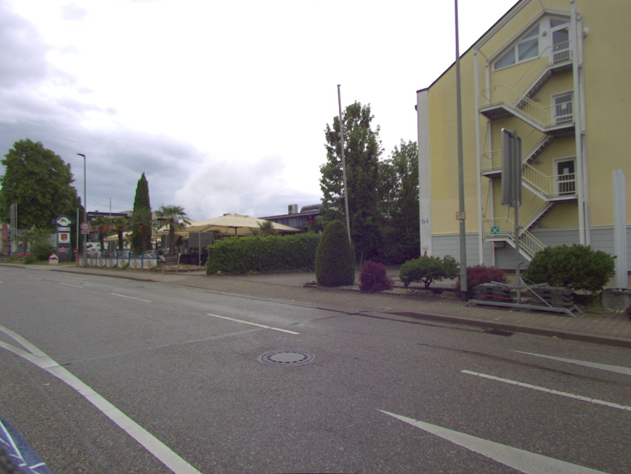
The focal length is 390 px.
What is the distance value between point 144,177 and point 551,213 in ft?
87.1

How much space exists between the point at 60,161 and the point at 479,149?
67.9 meters

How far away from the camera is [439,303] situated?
1045 centimetres

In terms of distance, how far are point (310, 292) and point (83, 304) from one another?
693cm

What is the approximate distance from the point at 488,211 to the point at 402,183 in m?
14.6

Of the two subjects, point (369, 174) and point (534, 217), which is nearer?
point (534, 217)

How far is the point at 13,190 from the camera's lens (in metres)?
58.8

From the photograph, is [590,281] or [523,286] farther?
[523,286]

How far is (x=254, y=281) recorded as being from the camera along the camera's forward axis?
1824 centimetres

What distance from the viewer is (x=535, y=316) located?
27.7 feet

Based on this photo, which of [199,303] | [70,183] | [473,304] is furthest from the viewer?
[70,183]

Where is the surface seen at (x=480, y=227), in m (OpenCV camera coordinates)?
(8.41, -0.48, 19.98)

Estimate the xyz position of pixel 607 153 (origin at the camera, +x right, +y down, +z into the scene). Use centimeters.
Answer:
(1353, -376, 1815)

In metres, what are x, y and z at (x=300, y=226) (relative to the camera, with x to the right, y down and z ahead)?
(-1.14, -0.81, 31.04)

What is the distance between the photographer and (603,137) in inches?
718

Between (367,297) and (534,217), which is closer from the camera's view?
(367,297)

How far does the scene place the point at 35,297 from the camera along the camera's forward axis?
12.9 meters

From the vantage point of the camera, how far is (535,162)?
66.0 feet

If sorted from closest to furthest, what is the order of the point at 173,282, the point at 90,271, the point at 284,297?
the point at 284,297
the point at 173,282
the point at 90,271

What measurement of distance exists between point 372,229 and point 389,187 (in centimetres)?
525

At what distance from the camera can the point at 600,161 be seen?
721 inches

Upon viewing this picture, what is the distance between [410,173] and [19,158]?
2406 inches

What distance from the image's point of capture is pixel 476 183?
2204 centimetres
